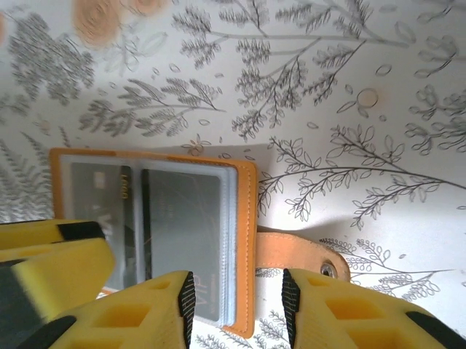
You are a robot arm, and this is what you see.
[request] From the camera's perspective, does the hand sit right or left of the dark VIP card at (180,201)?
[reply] right
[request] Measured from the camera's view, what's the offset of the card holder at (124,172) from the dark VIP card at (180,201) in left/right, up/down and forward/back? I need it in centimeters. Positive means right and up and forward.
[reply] -3.7, 1.7, 1.3
